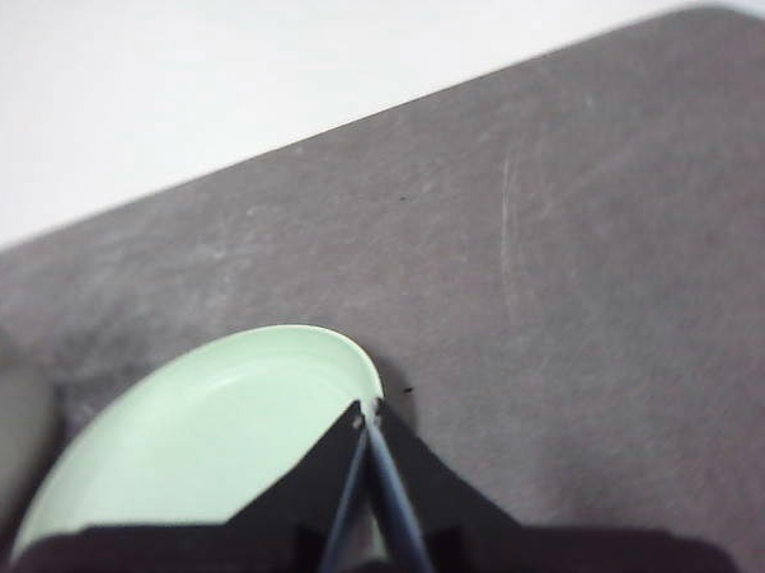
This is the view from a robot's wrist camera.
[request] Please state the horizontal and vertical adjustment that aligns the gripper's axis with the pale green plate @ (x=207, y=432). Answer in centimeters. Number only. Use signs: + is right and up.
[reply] -9.5, -12.2
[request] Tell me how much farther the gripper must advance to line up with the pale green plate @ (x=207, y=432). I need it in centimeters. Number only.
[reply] 17.3
